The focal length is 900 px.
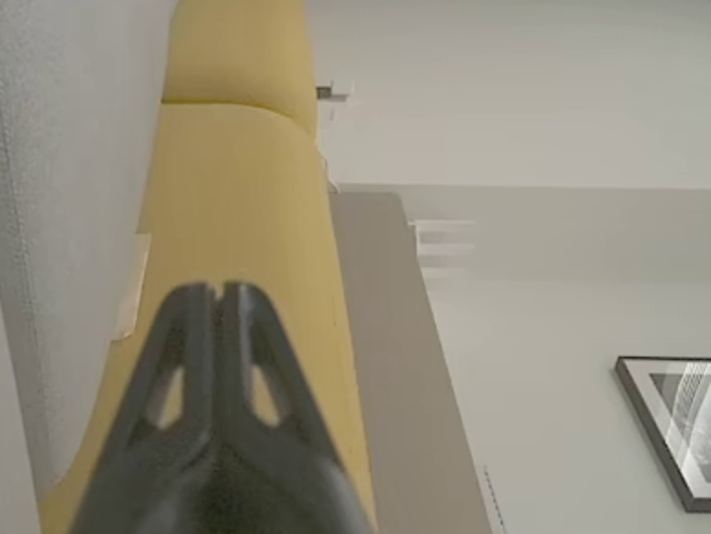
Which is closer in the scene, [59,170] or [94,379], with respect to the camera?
[59,170]

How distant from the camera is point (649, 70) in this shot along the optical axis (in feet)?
9.445

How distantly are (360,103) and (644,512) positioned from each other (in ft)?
4.260

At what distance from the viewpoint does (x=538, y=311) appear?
225.8 centimetres

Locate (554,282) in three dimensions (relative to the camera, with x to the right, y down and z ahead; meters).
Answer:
(0.494, 0.036, 2.373)

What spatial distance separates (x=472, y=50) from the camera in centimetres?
291.7

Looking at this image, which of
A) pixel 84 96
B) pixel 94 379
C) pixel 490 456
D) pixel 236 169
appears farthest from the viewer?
pixel 490 456

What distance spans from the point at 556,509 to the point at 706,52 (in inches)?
74.06

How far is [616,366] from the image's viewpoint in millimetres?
2104

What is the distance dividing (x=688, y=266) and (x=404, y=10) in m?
1.387

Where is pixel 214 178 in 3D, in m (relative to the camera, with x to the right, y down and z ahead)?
(-0.242, -0.153, 1.506)

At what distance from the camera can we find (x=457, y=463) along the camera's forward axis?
1452 millimetres

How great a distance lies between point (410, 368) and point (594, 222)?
866mm

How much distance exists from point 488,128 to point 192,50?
0.924 metres

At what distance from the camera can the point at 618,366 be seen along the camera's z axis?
6.907ft

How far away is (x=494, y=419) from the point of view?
6.358 feet

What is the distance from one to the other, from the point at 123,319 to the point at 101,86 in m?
0.418

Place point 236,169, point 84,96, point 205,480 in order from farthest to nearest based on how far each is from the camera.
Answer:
point 236,169, point 84,96, point 205,480

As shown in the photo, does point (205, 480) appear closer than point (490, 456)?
Yes

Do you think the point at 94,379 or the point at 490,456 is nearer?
the point at 94,379

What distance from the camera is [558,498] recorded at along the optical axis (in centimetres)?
178.1

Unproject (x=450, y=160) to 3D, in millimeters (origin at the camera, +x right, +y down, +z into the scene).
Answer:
(230, -271, 2290)

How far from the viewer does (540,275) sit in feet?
7.757
